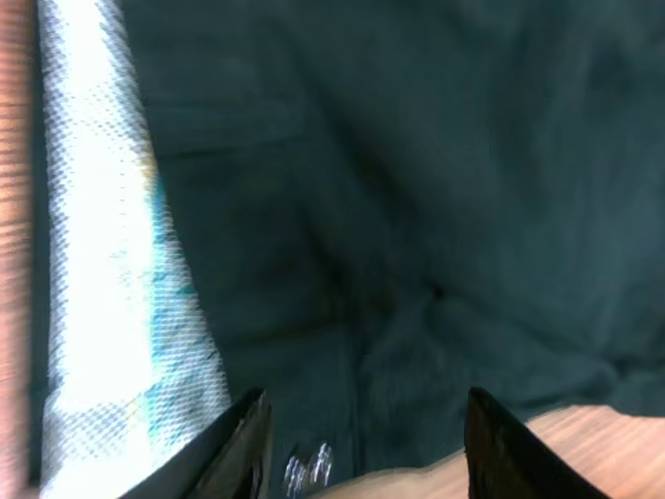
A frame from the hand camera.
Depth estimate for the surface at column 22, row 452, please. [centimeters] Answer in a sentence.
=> It's roughly 13.2 cm from the lens.
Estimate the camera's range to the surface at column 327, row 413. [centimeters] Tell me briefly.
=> Approximately 17.8 cm.
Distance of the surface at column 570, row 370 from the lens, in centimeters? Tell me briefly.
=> Maybe 25.2 cm.
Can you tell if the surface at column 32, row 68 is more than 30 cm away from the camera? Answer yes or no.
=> No
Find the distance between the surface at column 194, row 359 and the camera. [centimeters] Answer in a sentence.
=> The surface at column 194, row 359 sits about 15.1 cm away.
